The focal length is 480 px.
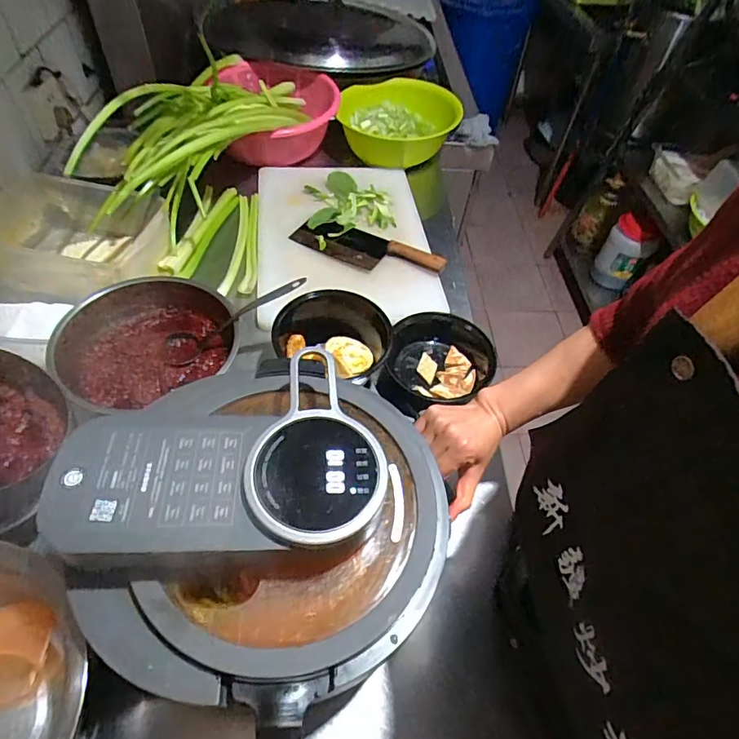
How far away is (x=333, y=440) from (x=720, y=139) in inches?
85.59

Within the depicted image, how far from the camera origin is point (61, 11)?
39.28 inches

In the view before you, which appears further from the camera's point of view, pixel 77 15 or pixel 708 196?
pixel 708 196

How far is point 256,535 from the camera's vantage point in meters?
0.37

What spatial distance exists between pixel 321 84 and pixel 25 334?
86.0cm

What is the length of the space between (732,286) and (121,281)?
74.5 cm

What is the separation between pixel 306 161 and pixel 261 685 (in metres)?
1.11

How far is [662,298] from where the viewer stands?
0.46 m

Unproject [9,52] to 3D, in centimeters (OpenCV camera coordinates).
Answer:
(-64.8, -57.0, 85.7)

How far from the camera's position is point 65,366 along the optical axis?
0.66 m

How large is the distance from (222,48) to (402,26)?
24.26 inches

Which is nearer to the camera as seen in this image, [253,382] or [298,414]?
[298,414]

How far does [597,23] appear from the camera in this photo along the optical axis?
2.21 metres

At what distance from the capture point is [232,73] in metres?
1.19

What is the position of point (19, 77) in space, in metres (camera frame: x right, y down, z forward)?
(-0.644, -0.536, 0.876)

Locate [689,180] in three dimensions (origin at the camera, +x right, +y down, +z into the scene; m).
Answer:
(1.126, -0.664, 1.676)

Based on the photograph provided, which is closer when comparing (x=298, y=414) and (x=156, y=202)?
(x=298, y=414)

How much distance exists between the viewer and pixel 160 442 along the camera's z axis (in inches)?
15.91

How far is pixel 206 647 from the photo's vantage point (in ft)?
1.19

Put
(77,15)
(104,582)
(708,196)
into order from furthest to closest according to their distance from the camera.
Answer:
(708,196), (77,15), (104,582)

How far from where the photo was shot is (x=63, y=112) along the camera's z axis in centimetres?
97.5

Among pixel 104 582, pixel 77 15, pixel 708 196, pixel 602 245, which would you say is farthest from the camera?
pixel 602 245

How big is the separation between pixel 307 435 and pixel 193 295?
0.45m
